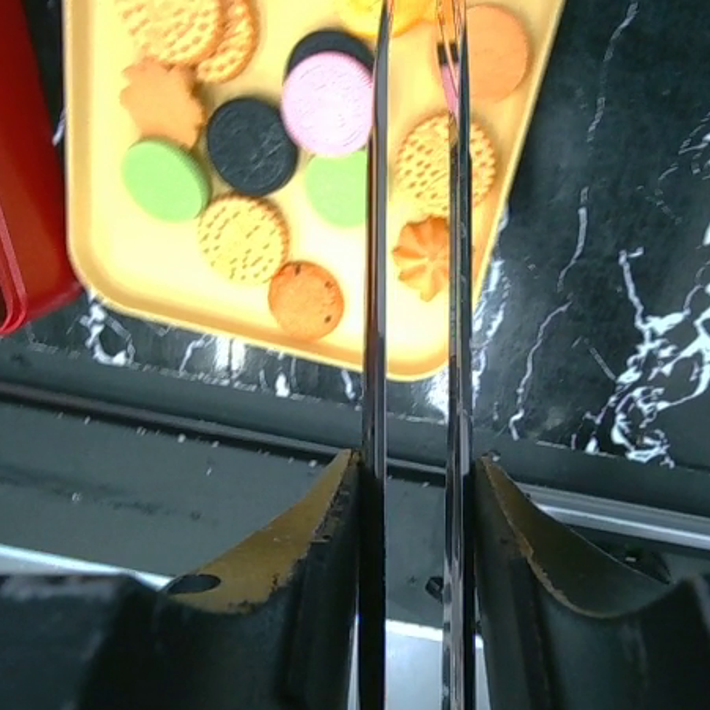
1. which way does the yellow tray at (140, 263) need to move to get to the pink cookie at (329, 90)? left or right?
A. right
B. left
A
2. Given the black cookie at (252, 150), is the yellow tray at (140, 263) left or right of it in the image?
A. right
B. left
B
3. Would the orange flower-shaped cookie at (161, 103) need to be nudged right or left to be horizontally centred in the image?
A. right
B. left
A
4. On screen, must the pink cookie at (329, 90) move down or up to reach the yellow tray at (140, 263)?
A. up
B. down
B
